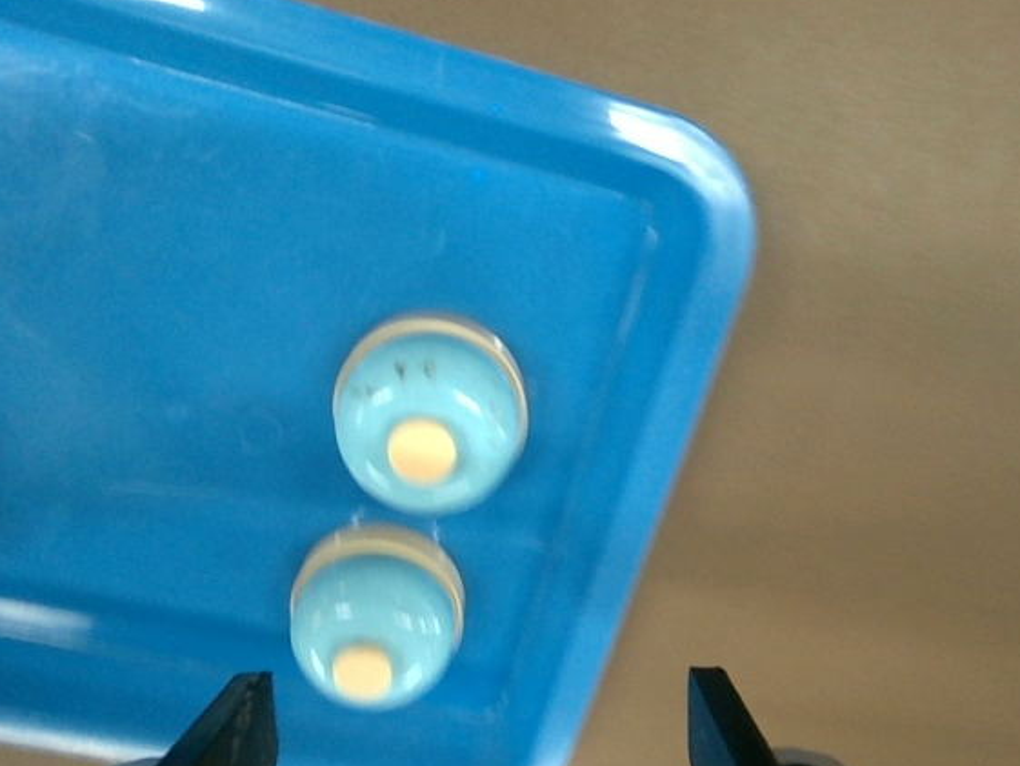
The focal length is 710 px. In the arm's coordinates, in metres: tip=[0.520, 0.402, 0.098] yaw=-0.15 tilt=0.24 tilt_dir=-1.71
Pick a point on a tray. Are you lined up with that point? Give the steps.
Tray: at (206, 182)
Going straight down, the gripper lands at: (494, 493)
Offset right in the image ~ -0.086 m
Offset up in the image ~ 0.109 m
Image right, in the arm's axes = (cos(yaw), sin(yaw)) = (cos(-0.15), sin(-0.15)) = (0.989, -0.149)
Image up, in the arm's axes = (-sin(yaw), cos(yaw)) = (0.149, 0.989)
Move = offset right * image right + offset up * image up = -0.086 * (0.989, -0.149) + 0.109 * (0.149, 0.989) = (-0.069, 0.121) m
Goal = tip + move = (0.520, 0.402) + (-0.069, 0.121) = (0.451, 0.523) m
Distance to move = sqrt((-0.069)**2 + 0.121**2) = 0.139 m
Lined up (within 0.02 m)? 0.139 >= 0.02, so no
